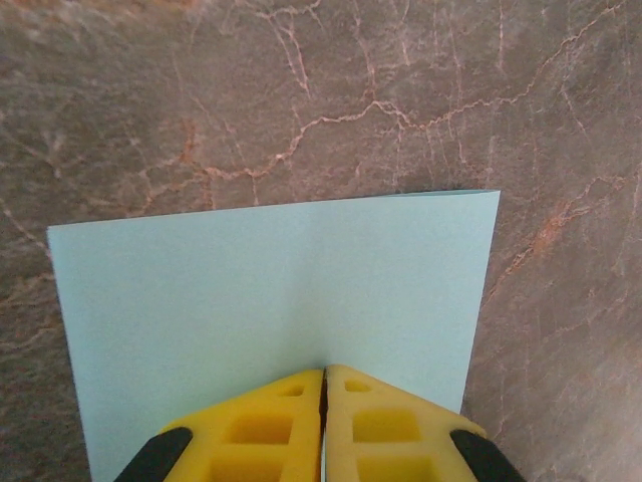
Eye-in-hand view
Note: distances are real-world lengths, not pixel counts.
How far is it from pixel (618, 219) over to pixel (262, 117)? about 156 mm
dist pixel (345, 115) to pixel (588, 17)? about 88 mm
From this vantage point, how far off is pixel (262, 117)? about 69 mm
I need the actual distance from pixel (327, 311) to pixel (415, 439), not the on-screen one. about 31 mm
Out of pixel (415, 439) and pixel (588, 17), which one is the farther away? pixel (588, 17)
